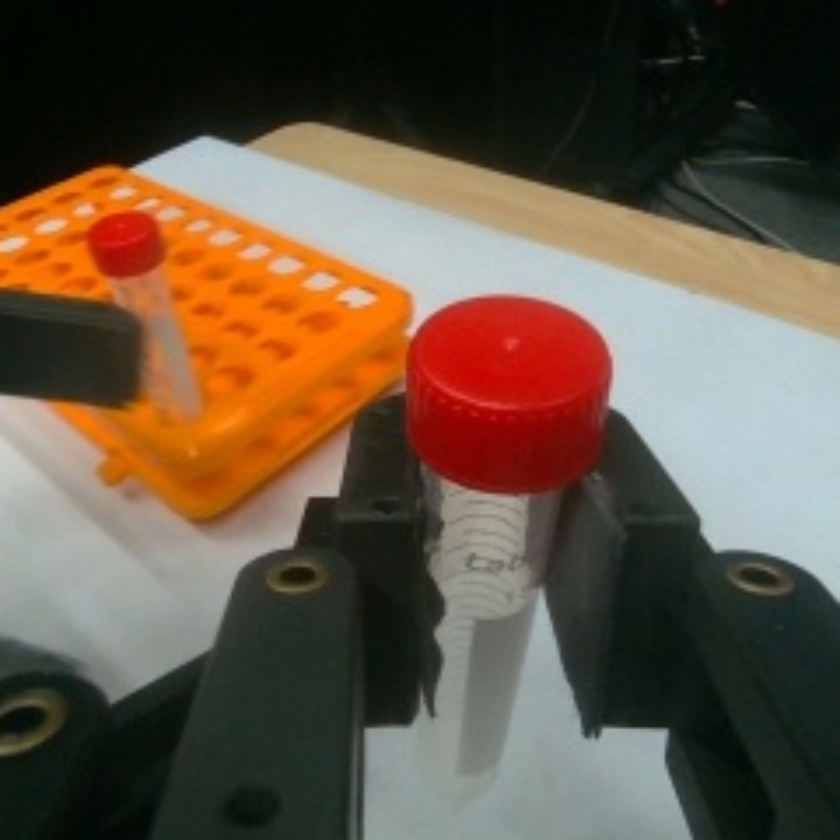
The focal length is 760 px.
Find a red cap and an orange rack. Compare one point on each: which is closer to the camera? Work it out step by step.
Red cap: pixel (509, 358), depth: about 7.9 cm
Orange rack: pixel (292, 320), depth: about 30.5 cm
Comparison: 7.9 < 30.5
Closer: red cap
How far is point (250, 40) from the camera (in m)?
1.392
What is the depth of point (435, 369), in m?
0.078
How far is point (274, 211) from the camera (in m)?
0.480
